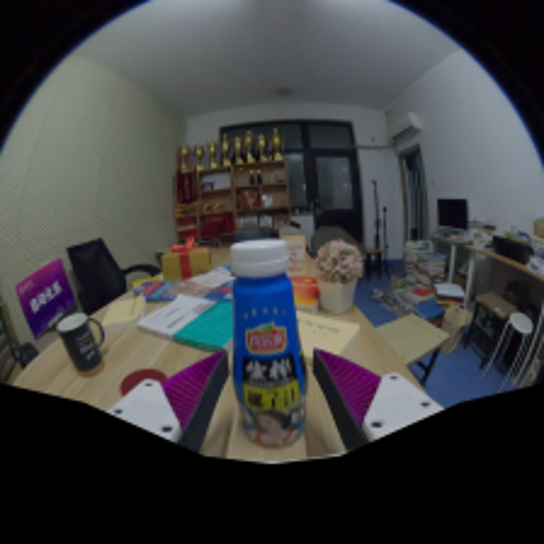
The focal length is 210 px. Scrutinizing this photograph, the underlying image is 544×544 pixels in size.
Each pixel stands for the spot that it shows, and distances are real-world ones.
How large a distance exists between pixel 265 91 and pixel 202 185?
74.18 inches

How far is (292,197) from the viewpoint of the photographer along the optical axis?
3320 millimetres

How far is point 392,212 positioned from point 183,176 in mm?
3609

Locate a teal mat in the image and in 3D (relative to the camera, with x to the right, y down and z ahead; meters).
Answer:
(212,324), at (-0.133, 0.117, 0.441)

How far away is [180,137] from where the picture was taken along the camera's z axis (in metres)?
2.840

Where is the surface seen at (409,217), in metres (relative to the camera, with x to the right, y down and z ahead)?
(2.470, -0.972, 3.190)

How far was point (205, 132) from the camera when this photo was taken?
295.9 cm

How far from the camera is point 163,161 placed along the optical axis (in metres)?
2.480

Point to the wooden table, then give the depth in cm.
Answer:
(134,370), 28.9 cm

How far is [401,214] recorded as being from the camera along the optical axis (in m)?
3.304

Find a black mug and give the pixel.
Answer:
[83,341]

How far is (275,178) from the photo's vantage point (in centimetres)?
306.4

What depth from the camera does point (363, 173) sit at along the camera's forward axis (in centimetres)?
316.2

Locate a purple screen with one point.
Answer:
(44, 297)

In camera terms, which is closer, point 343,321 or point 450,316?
point 343,321

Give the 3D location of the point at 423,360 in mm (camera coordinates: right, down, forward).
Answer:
(1125, 672, 1170)

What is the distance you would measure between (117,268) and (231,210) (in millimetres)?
2080

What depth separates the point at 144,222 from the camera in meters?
2.191

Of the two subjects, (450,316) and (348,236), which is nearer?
(450,316)

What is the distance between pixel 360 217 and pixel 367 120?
1954mm

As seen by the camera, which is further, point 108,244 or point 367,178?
point 367,178

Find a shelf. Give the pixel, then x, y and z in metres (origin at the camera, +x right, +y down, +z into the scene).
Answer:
(224, 183), at (-0.765, -1.374, 3.079)

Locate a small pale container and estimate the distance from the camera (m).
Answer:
(336,292), 0.481 m
